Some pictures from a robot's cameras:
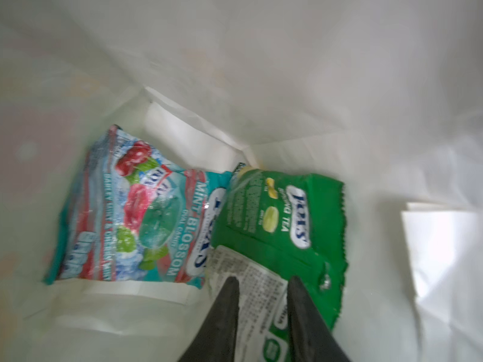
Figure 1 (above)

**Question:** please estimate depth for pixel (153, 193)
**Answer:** 19.3 cm.

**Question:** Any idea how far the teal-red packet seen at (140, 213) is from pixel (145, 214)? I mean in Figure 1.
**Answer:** 0.5 cm.

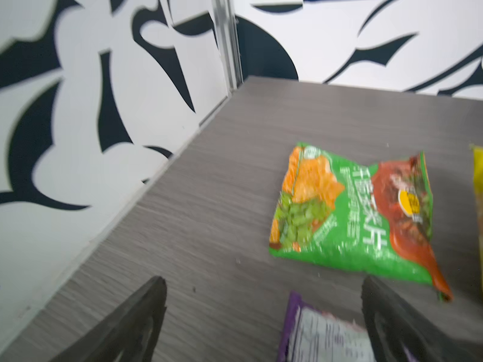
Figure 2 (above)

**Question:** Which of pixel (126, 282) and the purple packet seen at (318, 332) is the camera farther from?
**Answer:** Pixel (126, 282).

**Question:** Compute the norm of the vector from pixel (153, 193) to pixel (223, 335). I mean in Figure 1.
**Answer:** 15.1 cm.

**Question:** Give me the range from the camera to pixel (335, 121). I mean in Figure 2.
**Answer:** 30.6 cm.

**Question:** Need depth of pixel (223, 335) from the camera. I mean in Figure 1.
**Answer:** 6.6 cm.

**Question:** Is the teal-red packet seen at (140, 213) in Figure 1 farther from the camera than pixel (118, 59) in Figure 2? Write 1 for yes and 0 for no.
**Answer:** 0

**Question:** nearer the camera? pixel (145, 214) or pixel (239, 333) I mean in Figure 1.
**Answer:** Pixel (239, 333).

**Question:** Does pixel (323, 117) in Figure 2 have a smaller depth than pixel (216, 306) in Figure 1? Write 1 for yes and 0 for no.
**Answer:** 0

